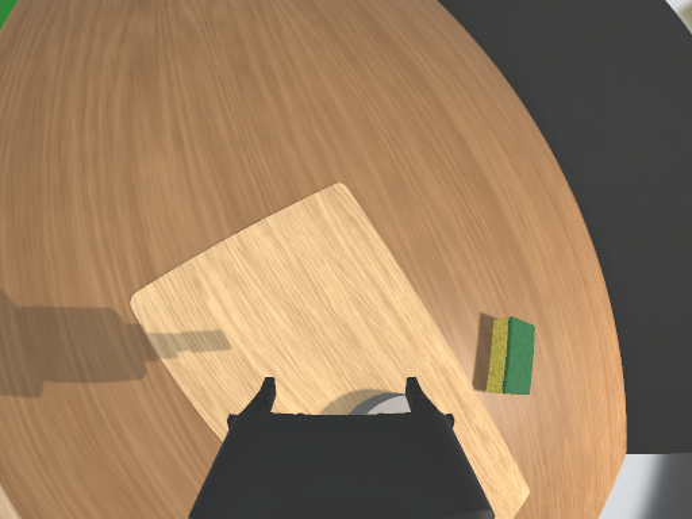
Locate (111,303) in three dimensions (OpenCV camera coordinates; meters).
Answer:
(-0.184, 0.035, 0.179)

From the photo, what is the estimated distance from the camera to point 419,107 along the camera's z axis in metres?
0.405

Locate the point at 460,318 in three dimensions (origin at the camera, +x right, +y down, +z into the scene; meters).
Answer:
(0.133, 0.068, 0.322)

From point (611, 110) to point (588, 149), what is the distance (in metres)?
0.132

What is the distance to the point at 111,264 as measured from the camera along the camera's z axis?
0.610ft

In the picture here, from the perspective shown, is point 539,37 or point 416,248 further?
point 539,37

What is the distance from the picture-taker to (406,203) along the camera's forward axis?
332mm

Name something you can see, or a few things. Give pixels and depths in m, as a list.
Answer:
- sponge [511,357]: 0.301 m

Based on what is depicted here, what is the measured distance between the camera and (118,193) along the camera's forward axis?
20.0 centimetres

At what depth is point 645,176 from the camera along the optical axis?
439 mm

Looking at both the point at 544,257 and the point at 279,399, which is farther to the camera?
the point at 544,257

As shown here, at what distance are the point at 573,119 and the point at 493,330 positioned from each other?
0.660 metres

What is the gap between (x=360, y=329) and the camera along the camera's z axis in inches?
10.38

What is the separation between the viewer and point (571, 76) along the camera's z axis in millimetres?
507

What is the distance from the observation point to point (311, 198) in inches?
10.98

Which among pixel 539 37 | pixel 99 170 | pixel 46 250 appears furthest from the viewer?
pixel 539 37

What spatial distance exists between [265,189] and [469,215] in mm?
271

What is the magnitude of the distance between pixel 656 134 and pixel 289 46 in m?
0.823
